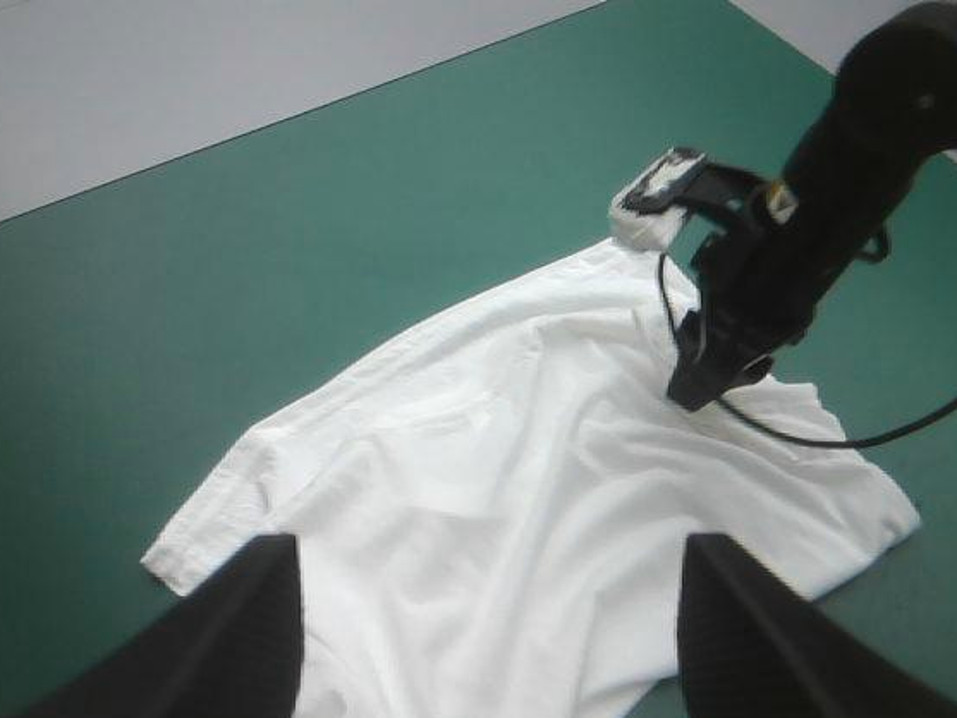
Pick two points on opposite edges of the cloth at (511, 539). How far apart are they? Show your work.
True span ≈ 28.7 cm
Opposite edges: (364, 357), (639, 698)
Span in pixels = √((639 - 364)² + (698 - 357)²) = 438 px
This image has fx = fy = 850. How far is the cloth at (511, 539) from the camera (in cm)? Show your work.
Depth = focal length × true span / span in pixels = 850 × 28.7 / 438 = 55.7 cm
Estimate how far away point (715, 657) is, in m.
0.104
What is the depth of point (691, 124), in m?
0.793
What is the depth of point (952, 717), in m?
0.074
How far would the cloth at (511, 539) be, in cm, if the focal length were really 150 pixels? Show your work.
Depth = focal length × true span / span in pixels = 150 × 28.7 / 438 = 9.8 cm
